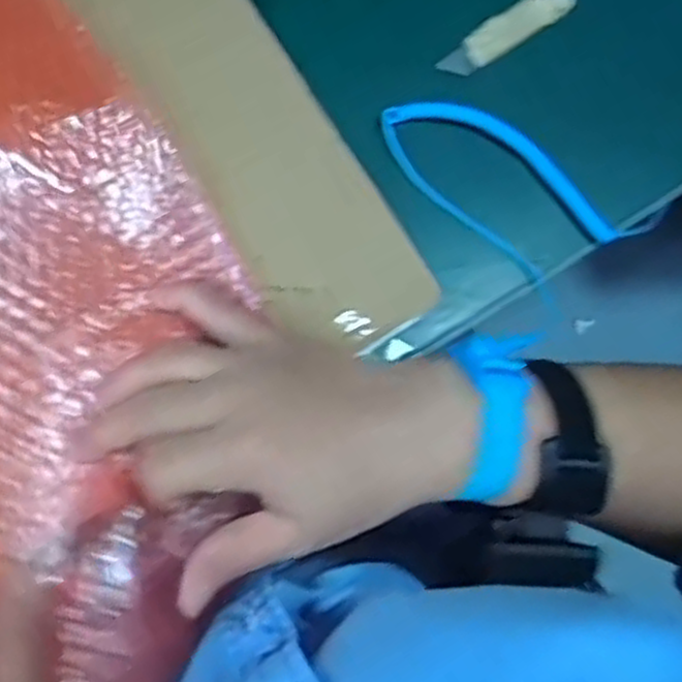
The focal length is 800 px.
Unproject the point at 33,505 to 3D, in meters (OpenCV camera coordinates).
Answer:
(-0.134, 0.070, 0.342)

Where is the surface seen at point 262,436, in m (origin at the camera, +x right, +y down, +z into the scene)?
(-0.034, 0.038, 0.337)

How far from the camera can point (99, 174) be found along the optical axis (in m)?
0.369

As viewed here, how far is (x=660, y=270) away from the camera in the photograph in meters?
1.310

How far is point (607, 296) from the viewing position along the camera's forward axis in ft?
4.536

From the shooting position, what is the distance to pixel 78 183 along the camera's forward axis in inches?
14.29

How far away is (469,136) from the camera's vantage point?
1.416 ft

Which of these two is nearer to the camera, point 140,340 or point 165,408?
point 165,408

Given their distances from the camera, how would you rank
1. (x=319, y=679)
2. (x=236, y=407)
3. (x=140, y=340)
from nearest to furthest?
1. (x=319, y=679)
2. (x=236, y=407)
3. (x=140, y=340)

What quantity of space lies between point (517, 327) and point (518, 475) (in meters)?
1.102

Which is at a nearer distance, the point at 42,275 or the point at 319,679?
the point at 319,679

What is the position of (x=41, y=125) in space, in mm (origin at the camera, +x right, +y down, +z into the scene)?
(-144, -103, 356)

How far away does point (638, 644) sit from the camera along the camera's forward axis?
271 mm

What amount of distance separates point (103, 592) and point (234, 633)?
0.066 metres

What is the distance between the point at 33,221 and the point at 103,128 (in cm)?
6.0

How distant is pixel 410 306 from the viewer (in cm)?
42.4

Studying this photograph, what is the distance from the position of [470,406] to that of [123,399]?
0.147 meters

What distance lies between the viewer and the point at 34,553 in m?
0.338

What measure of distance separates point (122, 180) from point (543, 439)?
0.225 meters

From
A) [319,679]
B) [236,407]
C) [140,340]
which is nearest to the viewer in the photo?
[319,679]

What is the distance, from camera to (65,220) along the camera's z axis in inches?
14.17

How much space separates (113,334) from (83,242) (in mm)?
46
